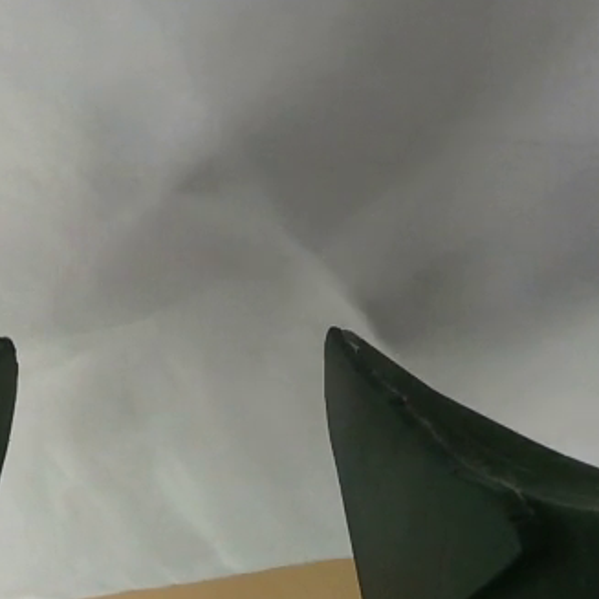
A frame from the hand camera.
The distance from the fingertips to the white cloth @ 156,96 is 2 inches.
